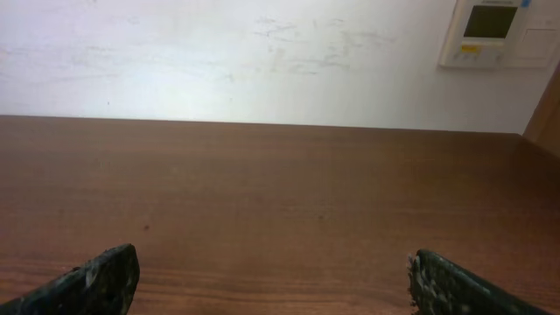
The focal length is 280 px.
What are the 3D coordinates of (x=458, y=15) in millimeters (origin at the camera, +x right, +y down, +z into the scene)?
(330, -260, 514)

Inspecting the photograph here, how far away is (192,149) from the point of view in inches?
20.29

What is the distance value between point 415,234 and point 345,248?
9.5cm

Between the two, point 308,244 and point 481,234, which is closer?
point 308,244

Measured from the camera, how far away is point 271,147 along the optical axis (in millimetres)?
531

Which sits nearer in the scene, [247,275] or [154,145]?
[247,275]

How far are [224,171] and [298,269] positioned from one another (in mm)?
212

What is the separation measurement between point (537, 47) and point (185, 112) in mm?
714

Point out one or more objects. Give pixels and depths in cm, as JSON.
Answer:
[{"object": "wall controller", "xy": [493, 31], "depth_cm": 52.7}]

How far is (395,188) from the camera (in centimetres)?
43.2

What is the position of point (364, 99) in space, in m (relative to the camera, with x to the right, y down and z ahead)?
(0.184, -0.123, 0.601)

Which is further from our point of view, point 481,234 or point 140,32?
point 140,32

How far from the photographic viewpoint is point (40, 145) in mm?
504

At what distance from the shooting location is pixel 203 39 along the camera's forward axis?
0.544 m

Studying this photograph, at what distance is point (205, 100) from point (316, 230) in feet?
1.274

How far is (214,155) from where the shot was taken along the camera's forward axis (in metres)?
0.496

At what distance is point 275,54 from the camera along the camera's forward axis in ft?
1.828

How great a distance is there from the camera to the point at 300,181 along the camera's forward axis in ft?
1.438
